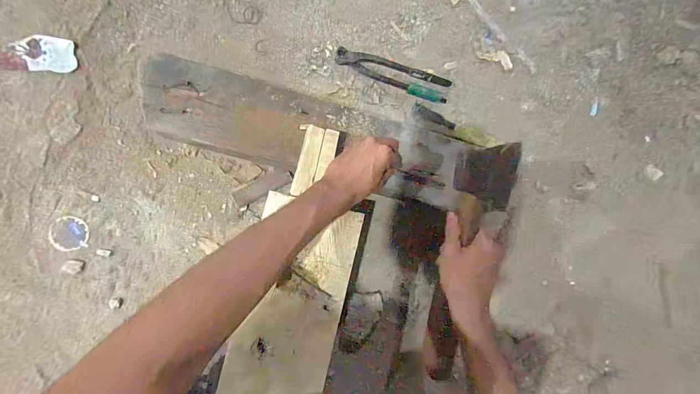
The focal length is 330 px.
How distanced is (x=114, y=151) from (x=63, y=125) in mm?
79

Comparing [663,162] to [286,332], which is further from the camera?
[663,162]

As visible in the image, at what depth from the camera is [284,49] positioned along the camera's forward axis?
58.5 centimetres

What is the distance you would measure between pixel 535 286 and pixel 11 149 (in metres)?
0.91

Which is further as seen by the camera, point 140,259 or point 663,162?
point 663,162

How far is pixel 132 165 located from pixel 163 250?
0.481ft

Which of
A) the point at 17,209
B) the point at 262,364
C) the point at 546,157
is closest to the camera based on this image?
the point at 262,364

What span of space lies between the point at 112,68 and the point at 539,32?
779 millimetres

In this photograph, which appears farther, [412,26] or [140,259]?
[412,26]

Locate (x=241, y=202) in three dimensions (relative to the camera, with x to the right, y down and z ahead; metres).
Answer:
(-0.179, 0.010, 0.550)

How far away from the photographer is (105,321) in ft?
1.71

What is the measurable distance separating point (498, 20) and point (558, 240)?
1.457ft

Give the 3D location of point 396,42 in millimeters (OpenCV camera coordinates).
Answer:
(85, -284, 615)

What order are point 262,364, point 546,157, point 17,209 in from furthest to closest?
point 546,157
point 17,209
point 262,364

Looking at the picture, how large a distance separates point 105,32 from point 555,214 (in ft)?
2.76

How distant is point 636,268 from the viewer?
2.207 feet

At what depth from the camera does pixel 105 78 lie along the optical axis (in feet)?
1.74

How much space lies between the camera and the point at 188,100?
48.8 centimetres

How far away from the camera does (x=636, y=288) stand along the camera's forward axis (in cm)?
68.1

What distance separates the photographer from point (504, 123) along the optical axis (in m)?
0.65

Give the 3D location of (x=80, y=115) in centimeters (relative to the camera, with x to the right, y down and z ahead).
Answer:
(-42.2, -12.8, 52.3)

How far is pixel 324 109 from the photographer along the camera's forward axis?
0.51 metres

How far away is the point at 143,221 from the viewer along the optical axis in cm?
54.6
